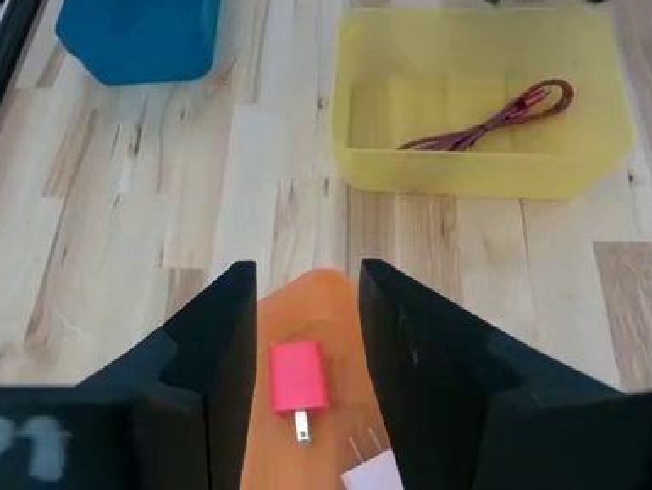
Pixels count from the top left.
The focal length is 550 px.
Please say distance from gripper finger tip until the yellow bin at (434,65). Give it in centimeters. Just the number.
37.7
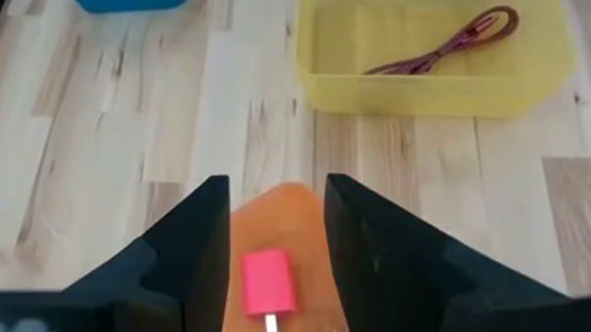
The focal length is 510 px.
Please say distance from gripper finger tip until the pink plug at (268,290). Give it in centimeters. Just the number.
23.4
